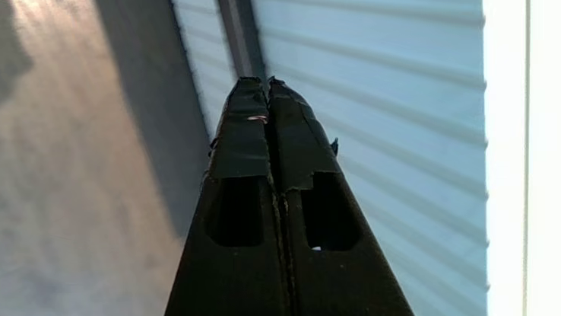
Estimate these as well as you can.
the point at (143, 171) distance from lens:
56 cm
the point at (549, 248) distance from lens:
21 cm
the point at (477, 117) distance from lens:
17 cm
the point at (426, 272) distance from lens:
23 cm
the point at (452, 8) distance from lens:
16 cm
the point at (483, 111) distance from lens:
16 cm
